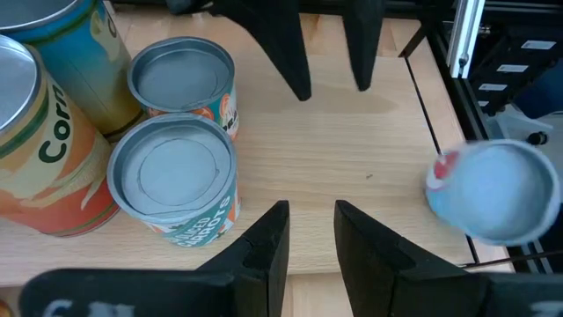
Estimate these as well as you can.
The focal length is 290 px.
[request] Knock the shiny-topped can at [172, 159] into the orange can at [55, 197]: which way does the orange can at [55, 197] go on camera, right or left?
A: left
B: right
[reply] A
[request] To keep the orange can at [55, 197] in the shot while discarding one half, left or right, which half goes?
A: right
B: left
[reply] A
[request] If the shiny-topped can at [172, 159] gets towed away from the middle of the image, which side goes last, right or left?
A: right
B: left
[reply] A
